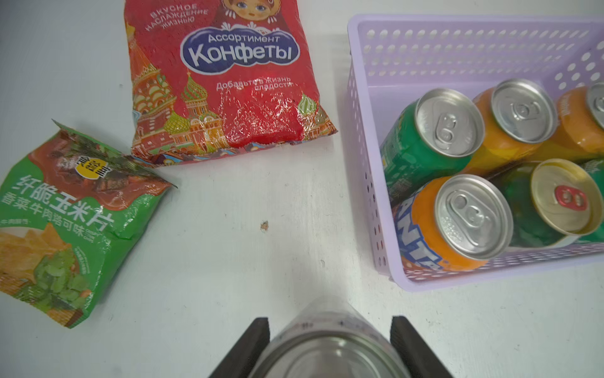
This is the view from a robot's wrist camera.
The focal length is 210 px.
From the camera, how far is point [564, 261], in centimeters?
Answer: 18.4 cm.
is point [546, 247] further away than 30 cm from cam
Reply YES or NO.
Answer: NO.
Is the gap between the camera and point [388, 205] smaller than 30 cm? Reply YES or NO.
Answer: YES.
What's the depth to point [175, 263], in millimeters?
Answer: 224 mm.
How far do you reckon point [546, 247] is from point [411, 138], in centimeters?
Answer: 13.0 cm.
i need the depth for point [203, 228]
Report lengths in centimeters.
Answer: 23.4 cm.
